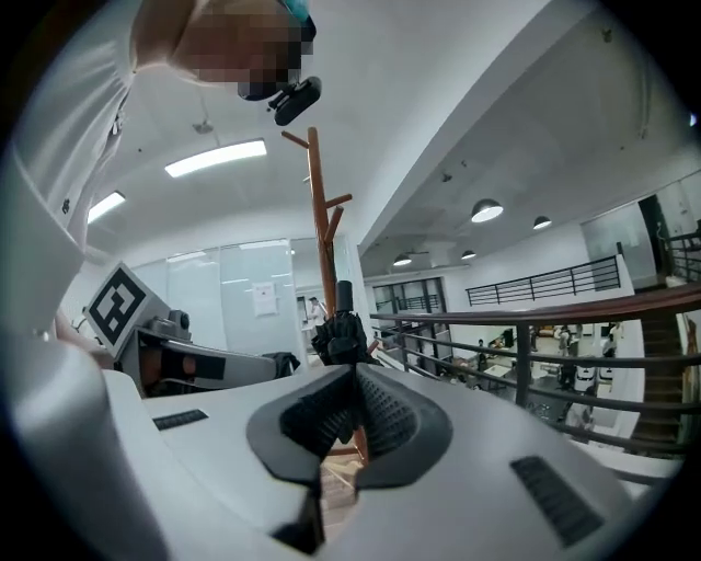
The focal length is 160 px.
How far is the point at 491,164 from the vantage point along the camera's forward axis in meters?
2.442

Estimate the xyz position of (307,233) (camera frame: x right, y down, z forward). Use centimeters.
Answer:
(-85.0, -85.2, 289.1)

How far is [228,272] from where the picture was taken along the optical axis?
2.451 m

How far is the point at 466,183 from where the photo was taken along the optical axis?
10.224ft

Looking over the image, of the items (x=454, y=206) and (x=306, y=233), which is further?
(x=454, y=206)

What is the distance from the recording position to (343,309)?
0.319 metres

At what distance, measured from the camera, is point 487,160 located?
7.704 feet

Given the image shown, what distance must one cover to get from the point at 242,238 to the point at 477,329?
9.265 m

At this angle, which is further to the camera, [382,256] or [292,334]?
[382,256]

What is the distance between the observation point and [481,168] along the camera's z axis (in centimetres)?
258.9

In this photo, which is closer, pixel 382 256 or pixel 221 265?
pixel 221 265

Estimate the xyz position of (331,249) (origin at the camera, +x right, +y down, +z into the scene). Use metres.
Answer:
(-0.052, -0.073, 0.377)

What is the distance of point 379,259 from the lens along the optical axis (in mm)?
6007

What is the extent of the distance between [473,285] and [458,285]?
0.795 meters

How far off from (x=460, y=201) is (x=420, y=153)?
372.8 centimetres

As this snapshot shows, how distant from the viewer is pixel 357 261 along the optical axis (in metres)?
3.005

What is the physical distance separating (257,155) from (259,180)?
89.5 cm
